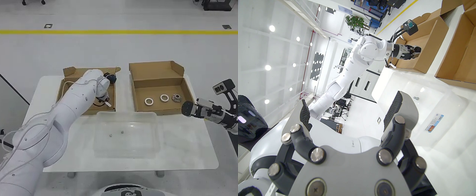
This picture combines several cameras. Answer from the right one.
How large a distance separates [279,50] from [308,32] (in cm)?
215.0

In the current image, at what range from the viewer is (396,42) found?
622 millimetres

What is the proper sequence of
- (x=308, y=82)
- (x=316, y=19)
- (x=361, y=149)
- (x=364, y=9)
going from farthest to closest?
(x=308, y=82) > (x=316, y=19) > (x=364, y=9) > (x=361, y=149)

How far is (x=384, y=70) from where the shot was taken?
0.812m

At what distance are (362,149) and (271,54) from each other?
4484 millimetres

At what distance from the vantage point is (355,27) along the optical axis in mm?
4394

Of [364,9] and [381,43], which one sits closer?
[381,43]

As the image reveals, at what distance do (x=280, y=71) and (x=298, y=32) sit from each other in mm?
1983

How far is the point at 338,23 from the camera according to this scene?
475.8cm

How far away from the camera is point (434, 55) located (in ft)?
1.197

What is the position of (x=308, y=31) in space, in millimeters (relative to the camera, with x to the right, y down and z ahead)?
(-2615, -3594, 4437)

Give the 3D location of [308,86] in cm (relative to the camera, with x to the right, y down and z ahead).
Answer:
(-342.4, -77.8, 602.0)

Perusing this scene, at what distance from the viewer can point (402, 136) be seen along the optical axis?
0.223ft

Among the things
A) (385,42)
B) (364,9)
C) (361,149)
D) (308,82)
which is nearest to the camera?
(385,42)

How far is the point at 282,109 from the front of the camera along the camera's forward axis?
4.560 m

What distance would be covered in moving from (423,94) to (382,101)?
0.251m

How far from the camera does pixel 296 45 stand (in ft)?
13.122

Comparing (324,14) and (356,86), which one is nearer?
(356,86)

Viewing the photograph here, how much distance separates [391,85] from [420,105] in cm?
19.6

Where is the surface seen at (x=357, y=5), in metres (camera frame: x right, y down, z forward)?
(0.018, -4.061, 3.578)

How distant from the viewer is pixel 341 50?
5243 millimetres

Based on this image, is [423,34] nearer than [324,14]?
Yes

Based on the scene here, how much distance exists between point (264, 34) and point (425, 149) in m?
4.429
